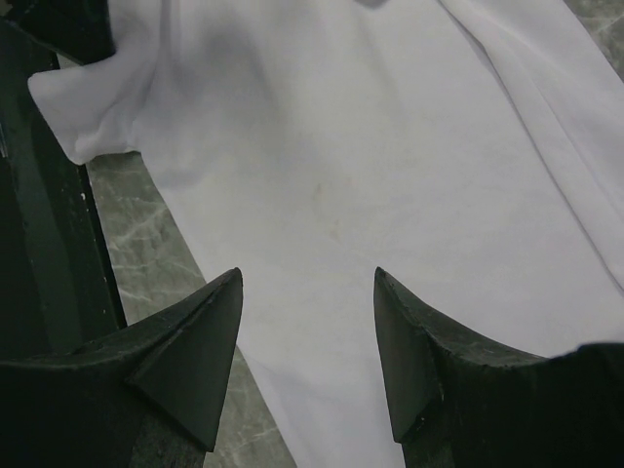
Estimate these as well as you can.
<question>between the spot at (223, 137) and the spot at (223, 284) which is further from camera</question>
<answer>the spot at (223, 137)</answer>
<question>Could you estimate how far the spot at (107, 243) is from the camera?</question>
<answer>33.5 cm</answer>
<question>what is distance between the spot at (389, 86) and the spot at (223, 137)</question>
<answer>14.7 cm</answer>
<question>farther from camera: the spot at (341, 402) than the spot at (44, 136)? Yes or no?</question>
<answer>no</answer>
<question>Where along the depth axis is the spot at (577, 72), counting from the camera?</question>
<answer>30.0 cm</answer>
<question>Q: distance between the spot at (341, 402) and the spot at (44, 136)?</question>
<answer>35.5 cm</answer>
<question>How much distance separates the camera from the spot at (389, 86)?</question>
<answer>31.7 cm</answer>
